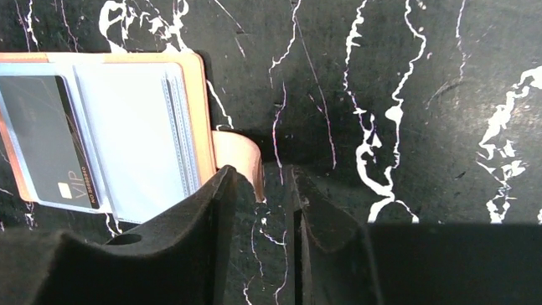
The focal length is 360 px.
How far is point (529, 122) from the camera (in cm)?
14.2
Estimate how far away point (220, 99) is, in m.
0.183
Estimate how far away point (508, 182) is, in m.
0.152
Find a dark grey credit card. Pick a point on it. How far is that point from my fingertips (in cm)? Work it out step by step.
Where the fingertips would meet: pixel (258, 173), depth ≈ 14.9 cm
Dark grey credit card: pixel (33, 95), depth ≈ 20.9 cm
Forward = object depth - fingertip depth = 20.9 - 14.9 = 6.0 cm
Right of the fingertips ≈ -13.4 cm
Down from the fingertips ≈ -3.8 cm
Straight-line distance = √(forward² + right² + down²) = √(6.0² + (-13.4)² + (-3.8)²) = 15.2 cm
